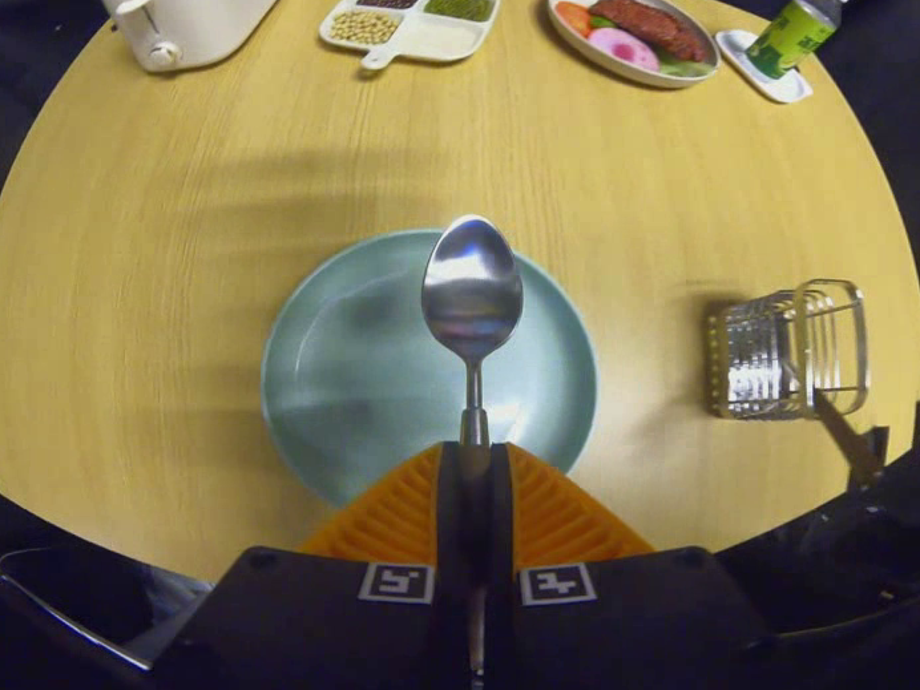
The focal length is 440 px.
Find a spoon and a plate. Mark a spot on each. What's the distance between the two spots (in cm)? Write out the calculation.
Spoon: at (469, 289), depth ≈ 15.5 cm
Plate: at (363, 382), depth ≈ 25.4 cm
Offset in the image plane ≈ 9.6 cm
Depth offset = 25.4 − 15.5 = 9.9 cm
Total distance = √(offset in the image plane² + depth offset²) = √(9.6² + 9.9²) = 13.8 cm
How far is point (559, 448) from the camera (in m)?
0.251
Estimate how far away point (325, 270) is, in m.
0.251
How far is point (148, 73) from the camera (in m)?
0.304
